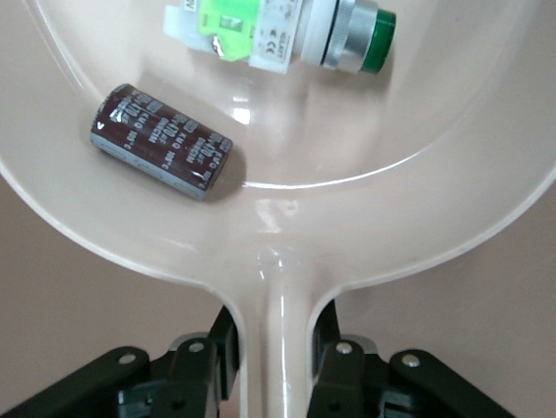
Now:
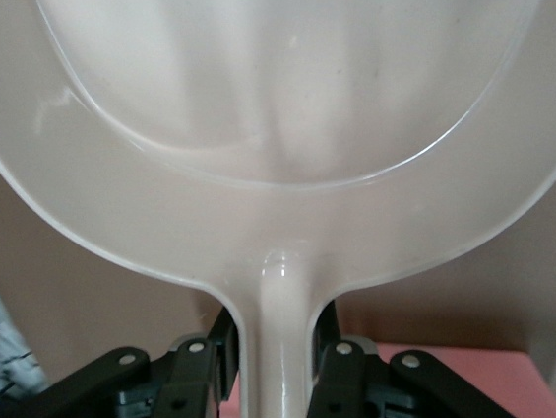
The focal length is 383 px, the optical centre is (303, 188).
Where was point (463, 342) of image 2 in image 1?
out of view
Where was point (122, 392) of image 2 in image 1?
on the gripper
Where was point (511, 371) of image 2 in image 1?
out of view
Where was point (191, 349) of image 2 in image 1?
on the gripper
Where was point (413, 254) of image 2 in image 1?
moved
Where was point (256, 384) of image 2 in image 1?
moved
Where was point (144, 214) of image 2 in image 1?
hidden
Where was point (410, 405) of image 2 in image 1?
on the gripper
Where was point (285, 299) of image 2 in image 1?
moved
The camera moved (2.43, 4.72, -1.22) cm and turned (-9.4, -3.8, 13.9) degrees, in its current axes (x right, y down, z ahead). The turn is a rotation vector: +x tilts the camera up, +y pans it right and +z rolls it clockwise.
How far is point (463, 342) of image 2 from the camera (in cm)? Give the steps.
Match in image 1: out of view, so can't triangulate
Estimated depth ≈ 34.3 cm
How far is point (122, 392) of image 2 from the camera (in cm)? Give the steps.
Match in image 1: it moves with the camera, so can't triangulate
Estimated depth ≈ 10.3 cm
